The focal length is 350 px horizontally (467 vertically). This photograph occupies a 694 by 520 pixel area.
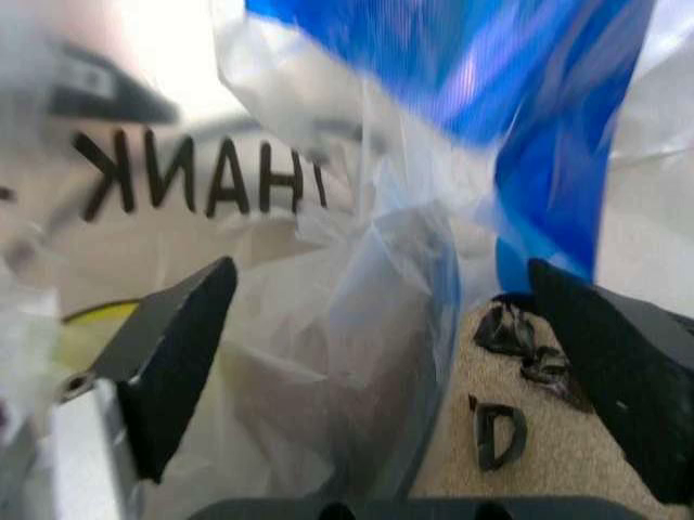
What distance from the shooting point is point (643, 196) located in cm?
31.3

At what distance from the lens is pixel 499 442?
348mm

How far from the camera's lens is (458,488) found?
1.100ft

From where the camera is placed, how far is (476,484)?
0.333 m

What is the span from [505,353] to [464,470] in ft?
0.391

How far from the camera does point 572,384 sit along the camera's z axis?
0.372 m

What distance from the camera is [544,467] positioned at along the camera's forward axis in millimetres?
331

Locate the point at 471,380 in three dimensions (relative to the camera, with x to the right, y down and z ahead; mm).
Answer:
(142, 99, 395)

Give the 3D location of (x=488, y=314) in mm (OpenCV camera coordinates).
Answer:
(180, 48, 439)

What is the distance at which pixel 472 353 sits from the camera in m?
0.414

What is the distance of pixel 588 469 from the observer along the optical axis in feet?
1.066

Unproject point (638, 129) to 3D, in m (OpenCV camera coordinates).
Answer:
(0.201, -0.069, 0.238)

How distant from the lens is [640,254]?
0.334 m
